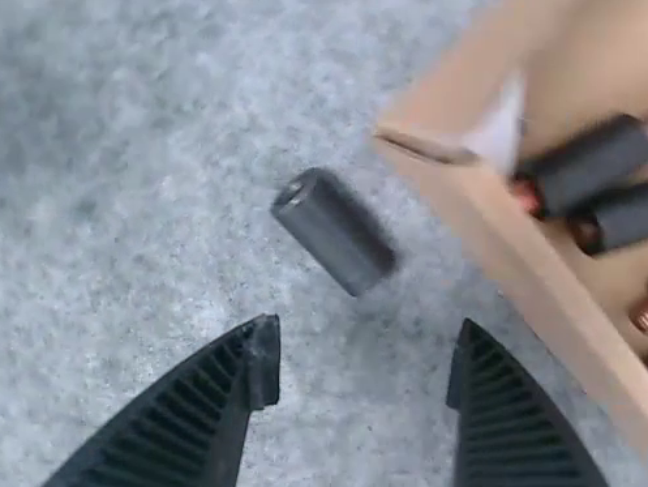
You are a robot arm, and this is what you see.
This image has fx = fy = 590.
<question>Could you estimate how far the spot at pixel 451,289 is from the camera, in cm?</question>
<answer>19.0</answer>
<question>Can you tell me whether the spot at pixel 248,13 or the spot at pixel 559,353 is closer to the camera?</question>
<answer>spot at pixel 248,13</answer>
<question>What is the depth value of the spot at pixel 260,46, in cm?</question>
<answer>15.9</answer>
<question>Could you estimate how far the spot at pixel 245,50 is from the camera, in cm?</question>
<answer>15.9</answer>
